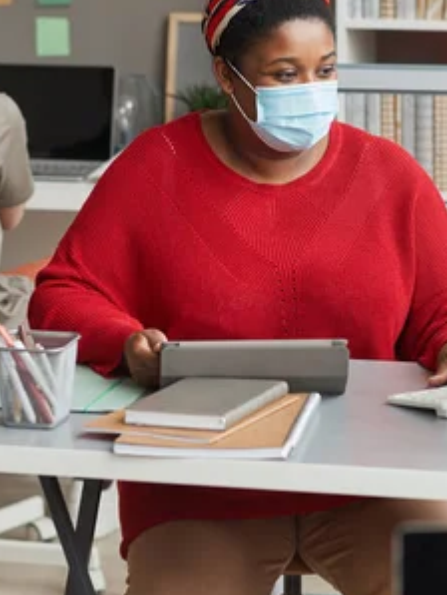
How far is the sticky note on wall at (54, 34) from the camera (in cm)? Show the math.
Opposite edges: (52, 16), (52, 57)
True size ~ 9.9 cm
Size in the image = 57 - 16 = 41 px
Focal length ~ 1810 px
Depth = focal length * true size / size in the image = 1810 * 9.9 / 41 = 437.0 cm
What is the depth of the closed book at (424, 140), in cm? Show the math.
Opposite edges: (424, 94), (424, 169)
True size ~ 15.9 cm
Size in the image = 169 - 94 = 75 px
Depth = focal length * true size / size in the image = 1810 * 15.9 / 75 = 383.7 cm
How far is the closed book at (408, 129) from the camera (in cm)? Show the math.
Opposite edges: (409, 93), (408, 151)
True size ~ 12.4 cm
Size in the image = sqrt((409 - 408)**2 + (151 - 93)**2) = 58 px
Depth = focal length * true size / size in the image = 1810 * 12.4 / 58 = 387.0 cm
